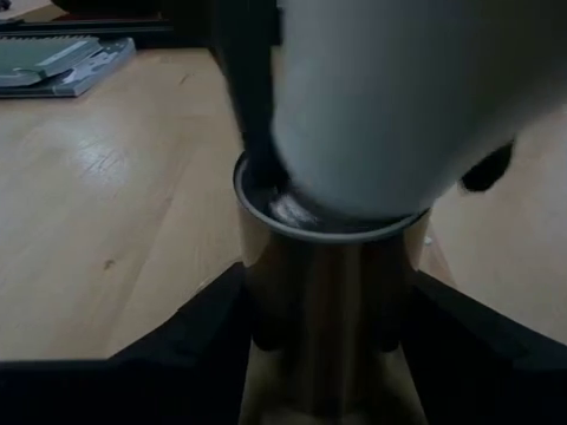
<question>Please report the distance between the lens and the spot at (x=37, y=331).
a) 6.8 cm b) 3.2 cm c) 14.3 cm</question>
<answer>c)</answer>
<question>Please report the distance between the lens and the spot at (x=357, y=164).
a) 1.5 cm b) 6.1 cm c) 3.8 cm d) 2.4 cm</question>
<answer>b)</answer>
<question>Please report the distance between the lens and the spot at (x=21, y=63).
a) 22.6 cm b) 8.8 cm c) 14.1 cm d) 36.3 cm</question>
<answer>d)</answer>
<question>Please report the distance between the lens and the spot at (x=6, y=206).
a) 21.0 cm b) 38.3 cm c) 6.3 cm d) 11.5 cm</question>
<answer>a)</answer>
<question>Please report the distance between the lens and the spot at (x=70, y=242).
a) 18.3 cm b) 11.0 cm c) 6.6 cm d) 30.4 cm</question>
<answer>a)</answer>
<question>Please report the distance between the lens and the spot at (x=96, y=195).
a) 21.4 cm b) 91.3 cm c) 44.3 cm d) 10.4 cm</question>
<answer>a)</answer>
